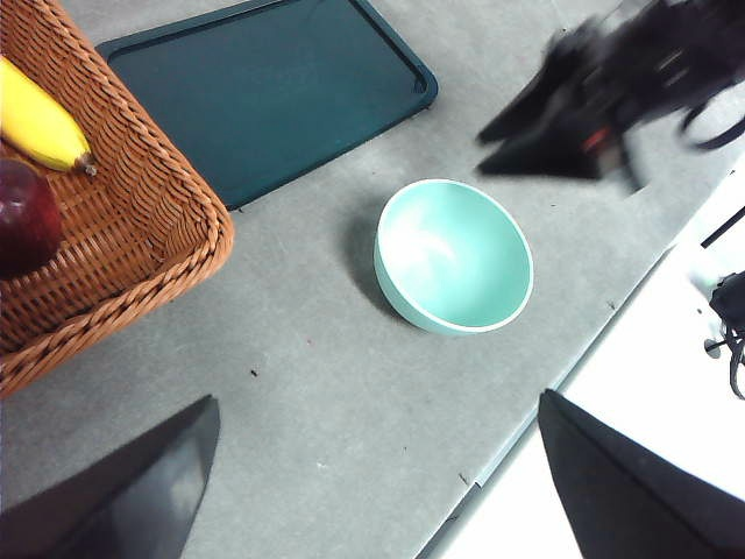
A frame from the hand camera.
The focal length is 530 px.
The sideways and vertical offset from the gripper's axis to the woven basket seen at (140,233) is 6.2 inches to the left and 0.8 inches down.
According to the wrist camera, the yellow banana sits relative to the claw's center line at 1.9 inches up.
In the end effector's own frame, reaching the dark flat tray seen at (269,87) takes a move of 3.7 inches to the left, 2.6 inches up and 14.3 inches forward.
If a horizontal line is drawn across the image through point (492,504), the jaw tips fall above it.
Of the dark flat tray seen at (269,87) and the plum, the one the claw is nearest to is the plum.
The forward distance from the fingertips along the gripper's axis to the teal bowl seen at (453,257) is 12.4 inches.
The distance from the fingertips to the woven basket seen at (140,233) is 11.0 inches.
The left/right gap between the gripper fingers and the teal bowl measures 2.3 inches to the right.
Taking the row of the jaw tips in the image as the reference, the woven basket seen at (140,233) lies above it.
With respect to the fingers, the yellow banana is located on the left.
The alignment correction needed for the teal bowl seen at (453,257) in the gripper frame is 2.3 inches to the right and 2.6 inches down.
